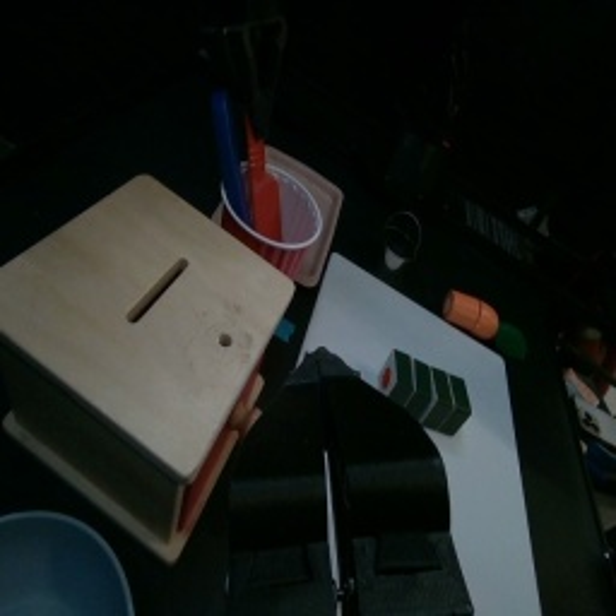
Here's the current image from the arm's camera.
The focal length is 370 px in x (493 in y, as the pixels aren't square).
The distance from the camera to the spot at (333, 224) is 53.3 centimetres.
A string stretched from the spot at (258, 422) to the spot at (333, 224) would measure 45.6 centimetres.
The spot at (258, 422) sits 9.5 centimetres from the camera.
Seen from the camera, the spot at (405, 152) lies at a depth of 59.6 centimetres.
